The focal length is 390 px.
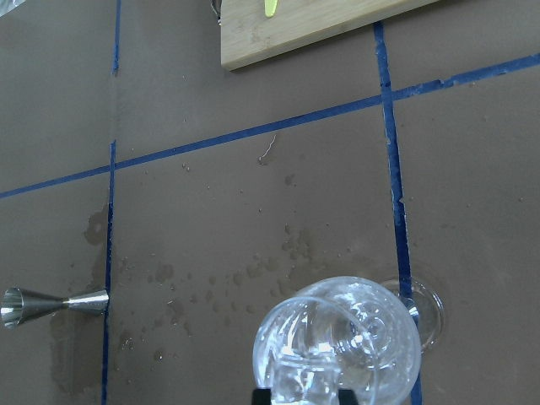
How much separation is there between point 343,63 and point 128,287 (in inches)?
15.31

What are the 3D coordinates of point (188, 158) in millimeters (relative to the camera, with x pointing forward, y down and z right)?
(502, -55, -106)

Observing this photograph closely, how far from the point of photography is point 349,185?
1.271 ft

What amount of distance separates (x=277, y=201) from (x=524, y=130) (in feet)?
0.772

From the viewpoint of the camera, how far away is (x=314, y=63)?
1.405 feet

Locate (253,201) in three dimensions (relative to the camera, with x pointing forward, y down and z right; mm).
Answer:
(442, 0, -20)

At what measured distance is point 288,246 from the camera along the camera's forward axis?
412 millimetres

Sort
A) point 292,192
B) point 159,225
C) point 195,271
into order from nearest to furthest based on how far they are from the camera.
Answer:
1. point 292,192
2. point 195,271
3. point 159,225

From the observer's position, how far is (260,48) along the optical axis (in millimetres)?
448

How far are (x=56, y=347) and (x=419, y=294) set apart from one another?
52.8cm

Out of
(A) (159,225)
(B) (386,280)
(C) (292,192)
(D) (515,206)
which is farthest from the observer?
(A) (159,225)

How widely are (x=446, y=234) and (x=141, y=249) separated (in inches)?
14.75

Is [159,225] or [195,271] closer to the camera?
[195,271]

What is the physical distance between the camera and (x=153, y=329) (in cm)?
48.9

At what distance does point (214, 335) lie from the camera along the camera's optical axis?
0.442m

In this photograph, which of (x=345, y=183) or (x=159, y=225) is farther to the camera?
(x=159, y=225)

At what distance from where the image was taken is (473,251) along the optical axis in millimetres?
325

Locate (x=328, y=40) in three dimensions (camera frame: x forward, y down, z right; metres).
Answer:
(0.424, -0.174, 0.063)

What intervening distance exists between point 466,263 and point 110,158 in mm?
489

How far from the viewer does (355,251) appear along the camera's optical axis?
37.5 cm

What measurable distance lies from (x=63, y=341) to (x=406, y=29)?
0.608 meters

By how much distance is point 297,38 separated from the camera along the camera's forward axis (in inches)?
16.71

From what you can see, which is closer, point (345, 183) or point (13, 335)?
point (345, 183)
